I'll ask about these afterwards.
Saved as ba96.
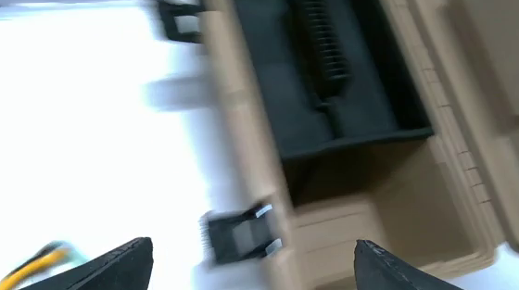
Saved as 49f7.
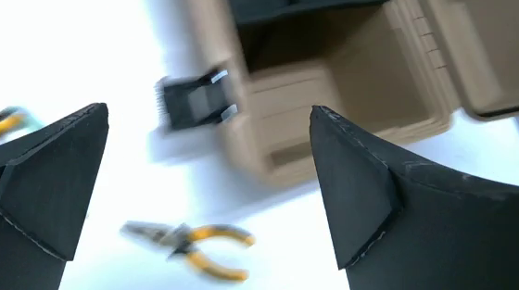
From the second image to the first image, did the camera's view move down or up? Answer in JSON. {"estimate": "up"}
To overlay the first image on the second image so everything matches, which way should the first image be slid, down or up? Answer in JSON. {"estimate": "up"}
